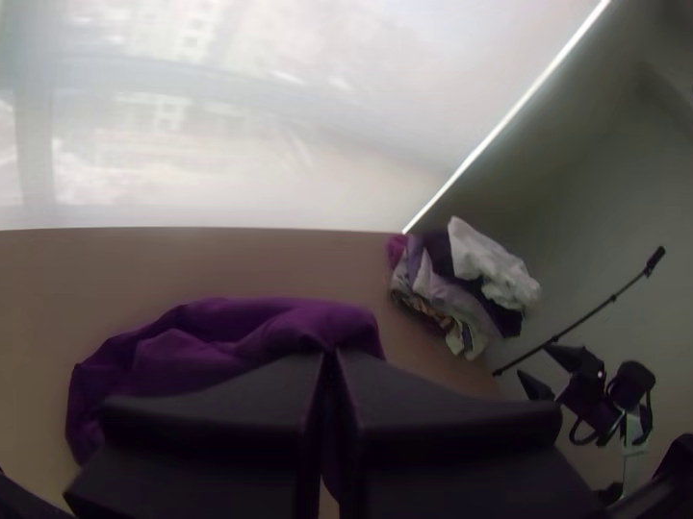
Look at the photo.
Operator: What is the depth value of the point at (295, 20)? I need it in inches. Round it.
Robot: 21 inches
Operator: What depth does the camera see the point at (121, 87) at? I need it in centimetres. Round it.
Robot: 46 centimetres
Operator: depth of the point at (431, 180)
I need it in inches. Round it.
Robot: 46 inches
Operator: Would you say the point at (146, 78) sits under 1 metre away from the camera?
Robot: yes
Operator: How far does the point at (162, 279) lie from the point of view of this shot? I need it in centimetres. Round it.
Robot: 48 centimetres
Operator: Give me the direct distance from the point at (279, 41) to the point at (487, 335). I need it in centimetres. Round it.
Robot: 82 centimetres
